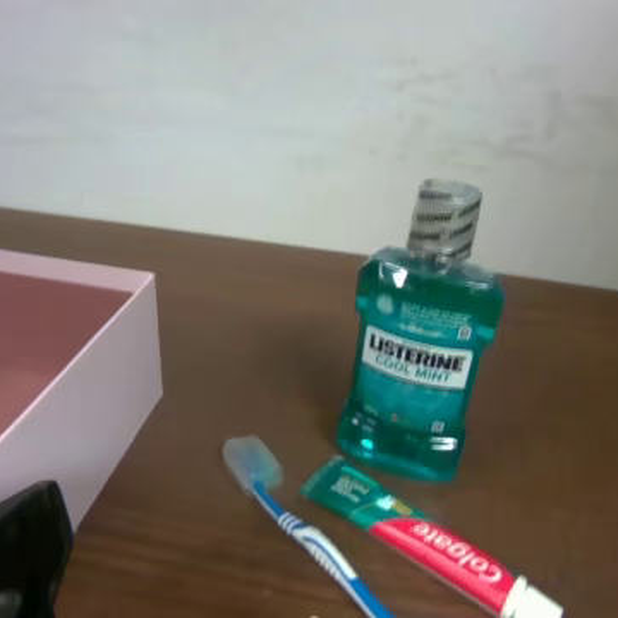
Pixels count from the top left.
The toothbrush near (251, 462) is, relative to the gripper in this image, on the left.
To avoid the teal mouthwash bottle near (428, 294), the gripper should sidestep left.
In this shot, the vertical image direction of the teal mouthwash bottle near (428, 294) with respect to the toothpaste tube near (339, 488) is up.
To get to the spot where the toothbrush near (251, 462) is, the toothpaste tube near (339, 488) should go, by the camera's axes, 2.0 inches to the left, 0.4 inches up and 0.5 inches forward.
